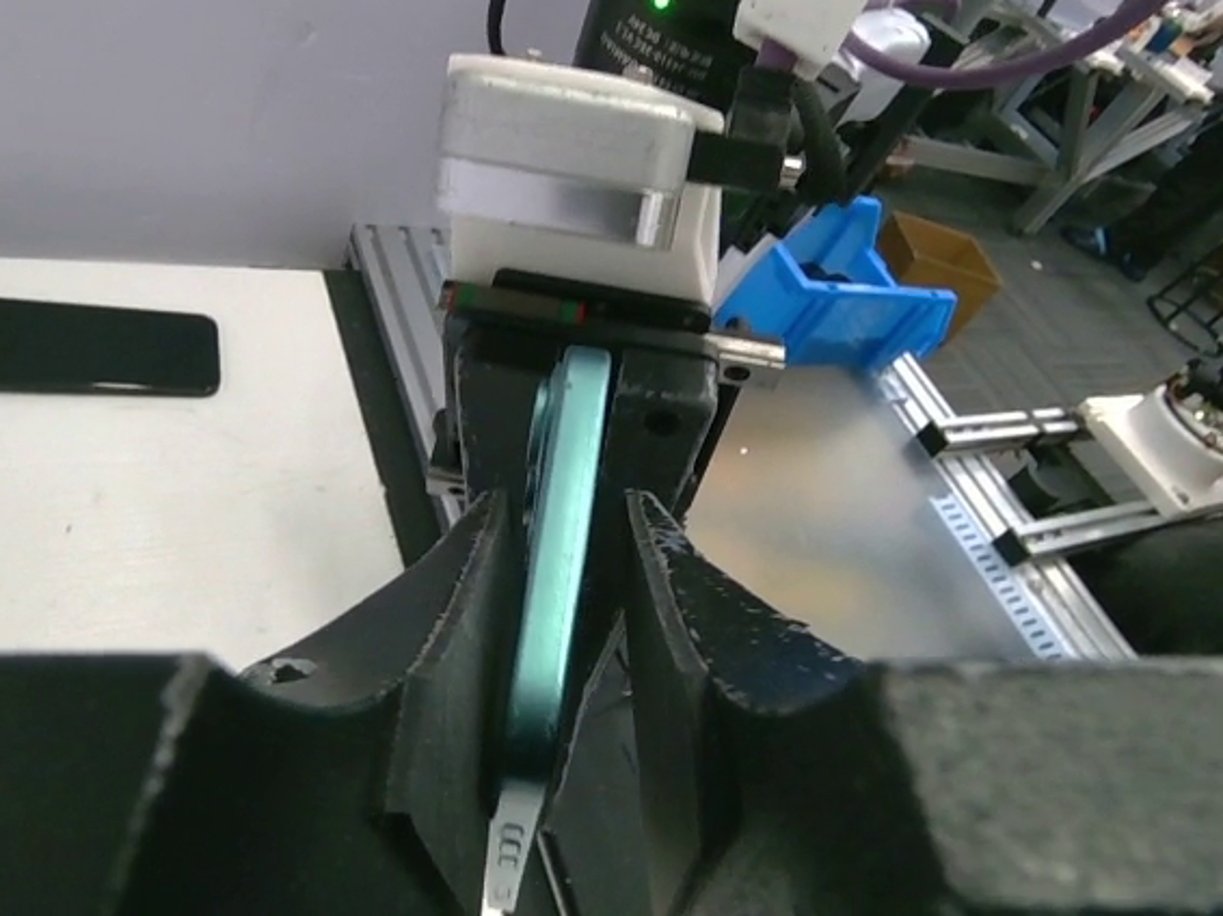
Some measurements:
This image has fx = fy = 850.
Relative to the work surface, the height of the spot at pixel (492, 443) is 0.319 m.
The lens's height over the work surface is 0.462 m.
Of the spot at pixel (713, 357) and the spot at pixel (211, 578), the spot at pixel (211, 578) is lower.
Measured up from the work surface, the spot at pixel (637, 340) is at 0.348 m.
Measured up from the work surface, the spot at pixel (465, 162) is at 0.385 m.
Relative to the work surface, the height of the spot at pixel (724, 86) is 0.385 m.
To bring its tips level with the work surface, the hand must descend 0.349 m.
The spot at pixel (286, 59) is 0.139 m above the work surface.
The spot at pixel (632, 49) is 0.382 m above the work surface.
